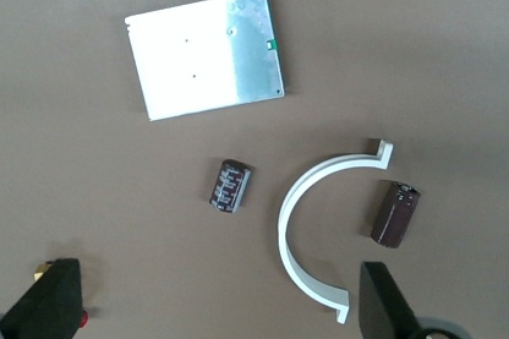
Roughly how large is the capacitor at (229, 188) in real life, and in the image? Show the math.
Actual size ≈ 5.1 cm
Edges: (222, 210), (239, 162)
Apparent size = √((239 - 222)² + (210 - 162)²) = 51 px
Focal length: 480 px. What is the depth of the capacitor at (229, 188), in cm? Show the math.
Distance from the camera = focal length × actual size / apparent size = 480 × 5.1 / 51 = 48.0 cm
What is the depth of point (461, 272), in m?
0.504
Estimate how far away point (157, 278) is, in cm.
52.2
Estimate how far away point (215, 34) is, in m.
0.429
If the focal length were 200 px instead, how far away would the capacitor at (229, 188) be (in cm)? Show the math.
Distance from the camera = focal length × actual size / apparent size = 200 × 5.1 / 51 = 20.0 cm
